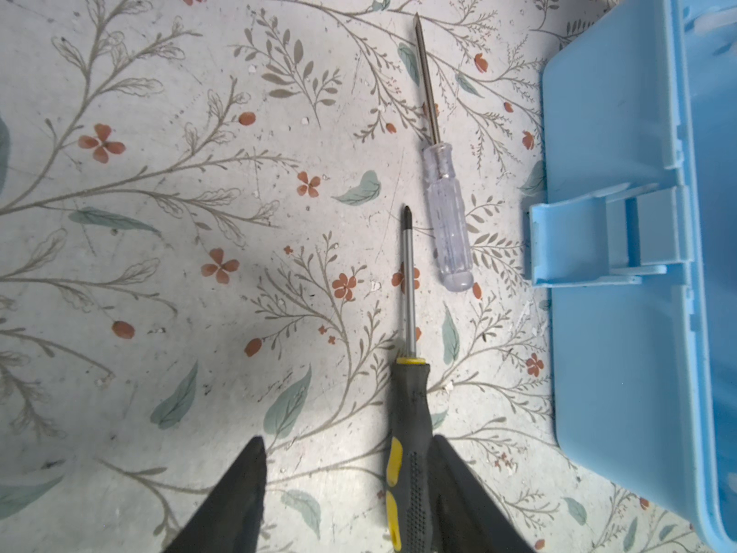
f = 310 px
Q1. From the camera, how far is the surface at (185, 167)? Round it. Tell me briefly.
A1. I'd say 0.13m.

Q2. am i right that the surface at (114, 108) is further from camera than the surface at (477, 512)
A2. Yes.

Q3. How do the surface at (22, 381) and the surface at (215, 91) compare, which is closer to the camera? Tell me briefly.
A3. The surface at (22, 381).

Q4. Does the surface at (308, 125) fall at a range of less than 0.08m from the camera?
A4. No.

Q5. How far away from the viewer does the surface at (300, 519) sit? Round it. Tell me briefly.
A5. That's 0.14m.

